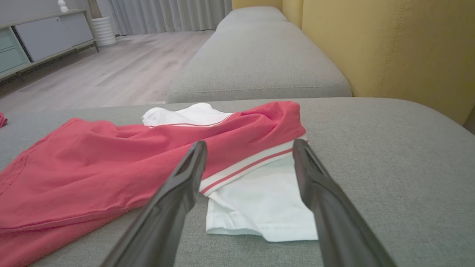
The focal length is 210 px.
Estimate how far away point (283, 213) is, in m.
0.211
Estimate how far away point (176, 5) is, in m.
3.311
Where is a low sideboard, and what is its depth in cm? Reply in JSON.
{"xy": [34, 42], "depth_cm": 182.9}
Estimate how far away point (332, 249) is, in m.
0.063
